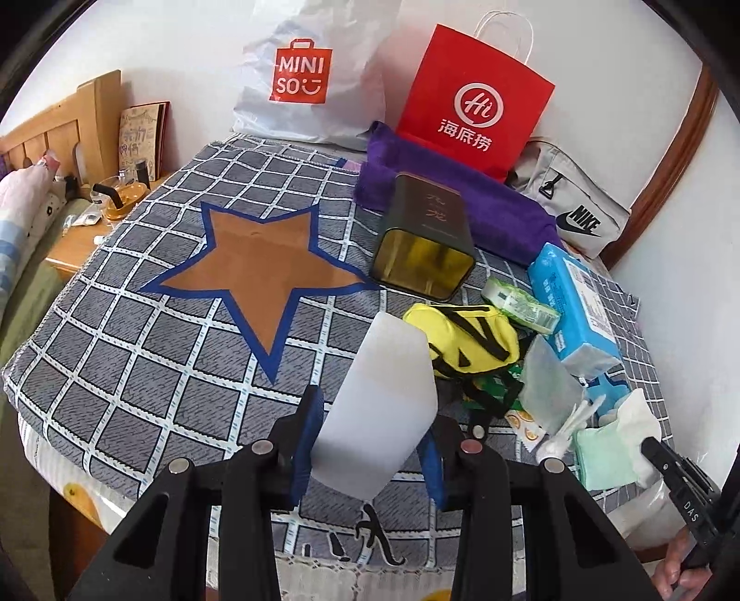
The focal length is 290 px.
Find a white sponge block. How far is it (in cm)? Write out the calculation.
Pixel: (384, 398)
Edges: (338, 391), (425, 432)
Span in the image = √((425 − 338)² + (432 − 391)²) = 96 px
Physical span ≈ 2.9 cm
Distance from the camera = focal length × physical span / span in the image = 290 × 2.9 / 96 = 8.8 cm
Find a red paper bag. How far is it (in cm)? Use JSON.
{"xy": [471, 102], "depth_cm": 34.8}
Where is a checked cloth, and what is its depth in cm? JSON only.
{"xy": [138, 352], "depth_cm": 15.0}
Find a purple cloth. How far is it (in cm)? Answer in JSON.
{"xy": [502, 218], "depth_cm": 42.2}
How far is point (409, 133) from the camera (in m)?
0.423
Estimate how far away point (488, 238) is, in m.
0.327
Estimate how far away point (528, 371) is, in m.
0.228
